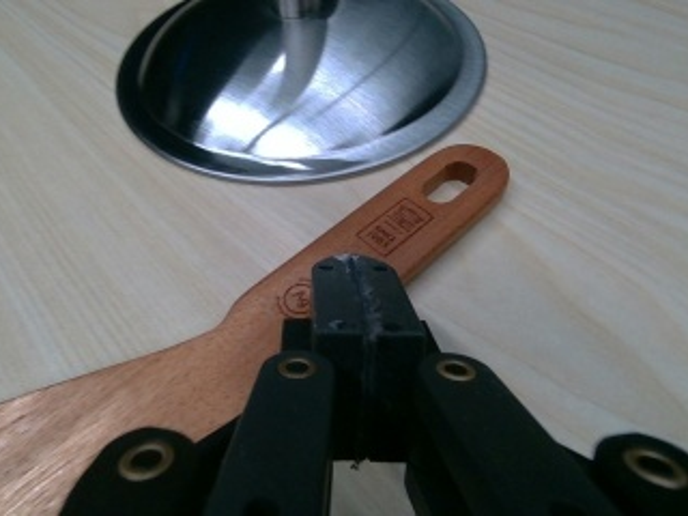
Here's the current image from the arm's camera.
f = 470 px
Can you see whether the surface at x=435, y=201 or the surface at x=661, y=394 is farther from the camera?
surface at x=435, y=201

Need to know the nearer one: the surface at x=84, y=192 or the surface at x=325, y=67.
surface at x=84, y=192

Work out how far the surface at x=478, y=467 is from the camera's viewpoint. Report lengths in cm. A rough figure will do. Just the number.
5

